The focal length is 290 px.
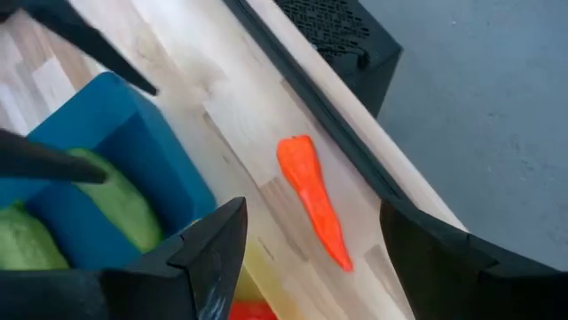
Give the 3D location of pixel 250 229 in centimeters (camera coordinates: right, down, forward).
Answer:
(-3.7, 7.4, 31.1)

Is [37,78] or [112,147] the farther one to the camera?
[37,78]

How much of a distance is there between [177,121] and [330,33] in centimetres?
41.6

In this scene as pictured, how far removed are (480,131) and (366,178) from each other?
101.4 cm

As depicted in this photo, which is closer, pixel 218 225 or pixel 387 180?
pixel 218 225

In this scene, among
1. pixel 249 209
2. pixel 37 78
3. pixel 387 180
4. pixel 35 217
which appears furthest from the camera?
pixel 37 78

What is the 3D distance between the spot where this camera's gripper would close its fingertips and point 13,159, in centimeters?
12.5

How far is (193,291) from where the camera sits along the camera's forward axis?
0.062m

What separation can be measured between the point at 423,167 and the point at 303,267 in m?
0.934

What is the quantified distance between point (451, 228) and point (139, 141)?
14.12 inches

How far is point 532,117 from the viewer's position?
1.035 m

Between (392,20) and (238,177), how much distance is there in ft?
3.823

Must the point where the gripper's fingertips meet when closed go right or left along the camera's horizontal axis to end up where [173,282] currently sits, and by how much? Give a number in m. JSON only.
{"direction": "left", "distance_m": 0.031}

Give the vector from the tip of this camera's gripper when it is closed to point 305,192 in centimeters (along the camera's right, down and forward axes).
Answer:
(0.9, 1.1, 17.0)

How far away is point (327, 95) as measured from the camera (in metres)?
0.310

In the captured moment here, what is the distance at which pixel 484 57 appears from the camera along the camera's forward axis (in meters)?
1.097

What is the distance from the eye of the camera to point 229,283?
8.6 cm

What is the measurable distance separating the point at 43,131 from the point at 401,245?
1.221ft

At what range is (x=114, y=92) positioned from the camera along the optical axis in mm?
320

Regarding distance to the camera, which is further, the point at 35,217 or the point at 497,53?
the point at 497,53

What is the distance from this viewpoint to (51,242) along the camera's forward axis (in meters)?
0.341

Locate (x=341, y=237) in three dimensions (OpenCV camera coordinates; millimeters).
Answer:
(53, 73, 275)

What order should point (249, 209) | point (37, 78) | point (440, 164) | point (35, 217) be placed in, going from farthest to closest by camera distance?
point (440, 164) → point (37, 78) → point (35, 217) → point (249, 209)

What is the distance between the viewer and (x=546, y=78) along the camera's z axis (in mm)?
1048

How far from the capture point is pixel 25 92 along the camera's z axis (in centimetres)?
40.1

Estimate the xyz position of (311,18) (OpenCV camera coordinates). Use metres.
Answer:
(0.058, -0.314, 0.629)

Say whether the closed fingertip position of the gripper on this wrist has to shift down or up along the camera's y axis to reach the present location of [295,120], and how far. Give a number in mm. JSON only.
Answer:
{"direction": "up", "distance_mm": 64}
